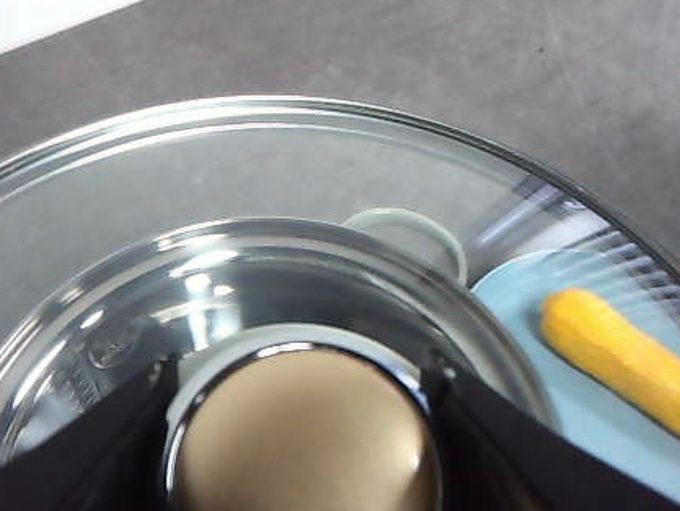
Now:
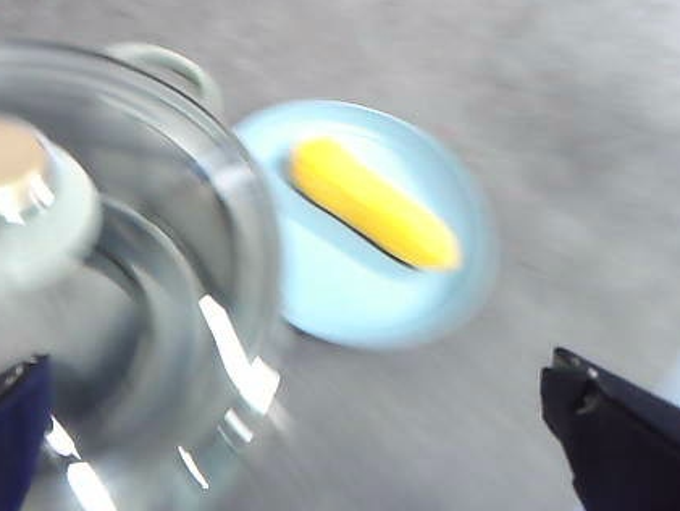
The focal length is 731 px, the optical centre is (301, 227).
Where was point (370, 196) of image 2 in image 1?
[648, 363]
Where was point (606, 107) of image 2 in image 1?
out of view
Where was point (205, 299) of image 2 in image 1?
hidden
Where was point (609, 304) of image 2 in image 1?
out of view
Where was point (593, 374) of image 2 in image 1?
on the gripper
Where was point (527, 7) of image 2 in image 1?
out of view
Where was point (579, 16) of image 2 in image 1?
out of view
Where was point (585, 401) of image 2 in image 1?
on the gripper
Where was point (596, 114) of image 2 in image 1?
out of view
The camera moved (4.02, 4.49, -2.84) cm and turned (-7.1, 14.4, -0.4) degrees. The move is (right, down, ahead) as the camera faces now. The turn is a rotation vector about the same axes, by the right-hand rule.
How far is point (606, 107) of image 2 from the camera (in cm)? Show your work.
Match in image 1: out of view, so can't triangulate
Estimated depth ≈ 65.6 cm
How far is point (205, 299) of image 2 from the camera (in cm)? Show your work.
Match in image 1: hidden, so can't triangulate
Estimated depth ≈ 41.3 cm
